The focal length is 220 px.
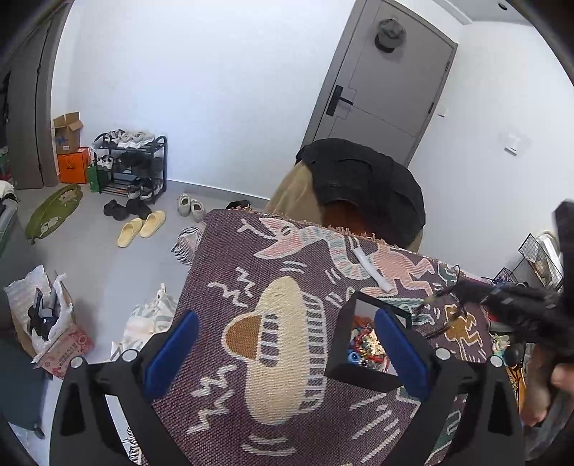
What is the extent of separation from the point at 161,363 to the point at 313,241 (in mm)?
385

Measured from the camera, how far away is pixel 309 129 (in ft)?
4.638

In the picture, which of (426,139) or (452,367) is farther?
(426,139)

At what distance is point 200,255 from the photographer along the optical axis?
1.077 feet

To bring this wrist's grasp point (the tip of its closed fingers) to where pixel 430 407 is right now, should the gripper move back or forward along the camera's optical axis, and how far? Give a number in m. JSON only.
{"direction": "back", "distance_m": 0.089}

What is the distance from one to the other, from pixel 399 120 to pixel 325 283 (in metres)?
1.597

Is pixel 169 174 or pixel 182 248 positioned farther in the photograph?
pixel 169 174

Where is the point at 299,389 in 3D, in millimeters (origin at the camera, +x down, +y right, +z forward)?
(176, 15, 228)

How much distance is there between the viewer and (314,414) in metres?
0.205

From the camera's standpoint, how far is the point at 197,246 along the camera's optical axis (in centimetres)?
34.6

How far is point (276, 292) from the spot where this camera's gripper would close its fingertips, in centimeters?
20.5

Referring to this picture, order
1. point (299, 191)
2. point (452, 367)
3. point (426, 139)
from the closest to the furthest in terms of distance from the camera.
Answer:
1. point (452, 367)
2. point (299, 191)
3. point (426, 139)

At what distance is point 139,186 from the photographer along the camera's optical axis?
1355 millimetres

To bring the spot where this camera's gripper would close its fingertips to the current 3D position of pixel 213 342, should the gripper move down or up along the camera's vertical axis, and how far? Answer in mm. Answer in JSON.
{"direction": "down", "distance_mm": 84}

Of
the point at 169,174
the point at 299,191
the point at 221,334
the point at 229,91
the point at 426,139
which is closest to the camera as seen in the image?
the point at 221,334

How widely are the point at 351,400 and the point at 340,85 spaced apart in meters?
1.631

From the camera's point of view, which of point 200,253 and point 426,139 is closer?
point 200,253

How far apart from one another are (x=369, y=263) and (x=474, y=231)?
970 mm

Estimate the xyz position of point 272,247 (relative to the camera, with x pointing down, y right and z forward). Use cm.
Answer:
(0.4, -2.8, 40.2)

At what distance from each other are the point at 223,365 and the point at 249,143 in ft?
5.110

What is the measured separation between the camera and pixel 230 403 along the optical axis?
0.193m

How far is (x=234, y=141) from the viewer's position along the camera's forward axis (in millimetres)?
1463

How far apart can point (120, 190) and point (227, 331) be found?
6.062 ft

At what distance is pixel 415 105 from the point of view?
122.0 centimetres

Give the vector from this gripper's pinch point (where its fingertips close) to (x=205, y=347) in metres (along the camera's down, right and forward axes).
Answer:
(0.088, -0.098, 0.101)

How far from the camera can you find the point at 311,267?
1.299 ft

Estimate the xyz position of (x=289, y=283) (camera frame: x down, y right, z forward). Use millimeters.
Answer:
(61, 3, 352)
